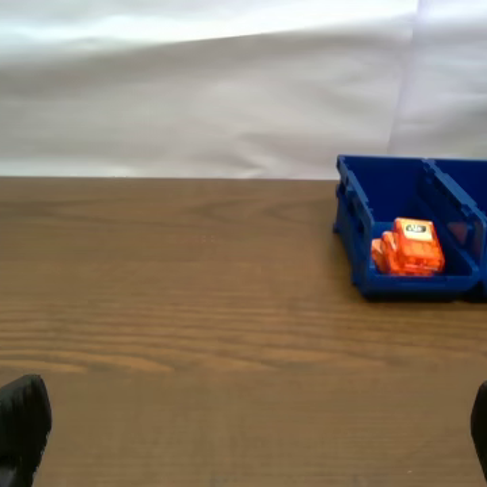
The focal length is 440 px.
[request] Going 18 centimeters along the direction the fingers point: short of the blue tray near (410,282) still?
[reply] Yes
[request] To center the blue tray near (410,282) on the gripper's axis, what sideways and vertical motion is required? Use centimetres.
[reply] right 11.9, down 12.1
